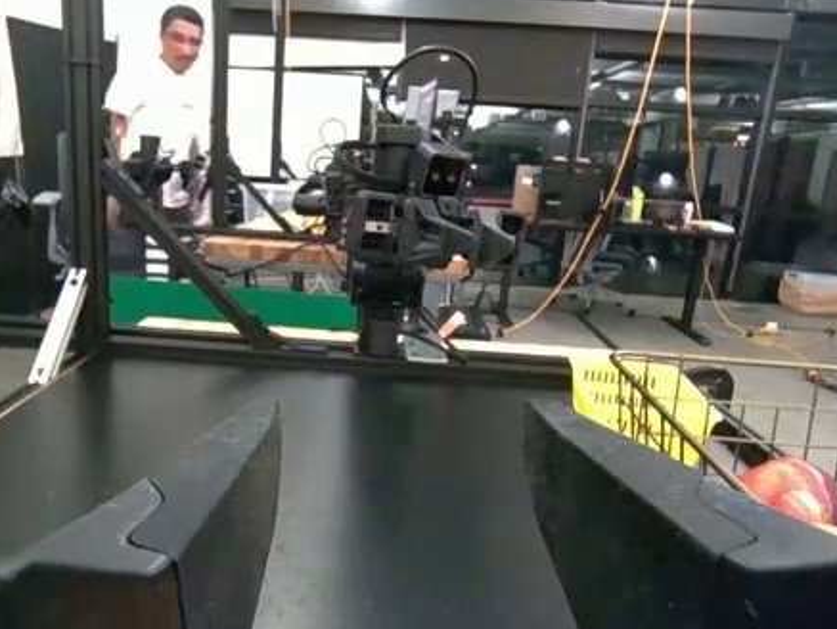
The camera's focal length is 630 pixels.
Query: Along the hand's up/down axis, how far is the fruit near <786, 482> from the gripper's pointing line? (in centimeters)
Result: 18.5 cm down in the tool frame.
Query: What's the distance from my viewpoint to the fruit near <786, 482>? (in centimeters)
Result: Close to 41.1 cm.
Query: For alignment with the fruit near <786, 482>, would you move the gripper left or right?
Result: For the fruit near <786, 482>, it's right.
